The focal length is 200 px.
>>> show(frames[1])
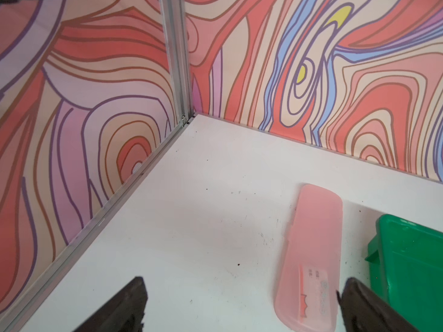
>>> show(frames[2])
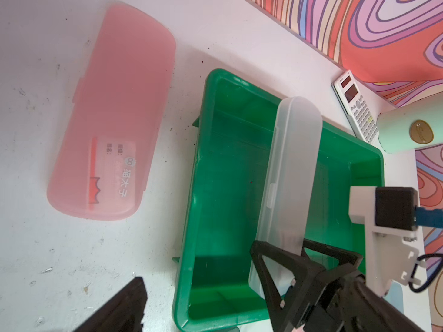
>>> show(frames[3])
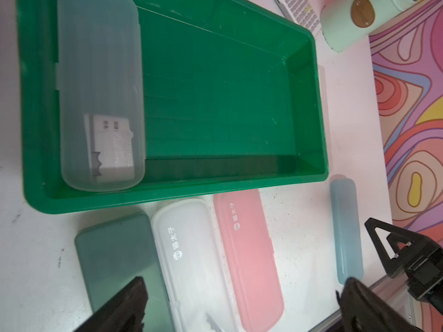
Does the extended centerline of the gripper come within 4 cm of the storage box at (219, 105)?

No

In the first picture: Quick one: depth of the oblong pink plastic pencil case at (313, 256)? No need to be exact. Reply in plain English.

Roughly 29 cm.

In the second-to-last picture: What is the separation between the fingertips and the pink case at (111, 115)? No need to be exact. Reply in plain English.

The gap is 20 cm.

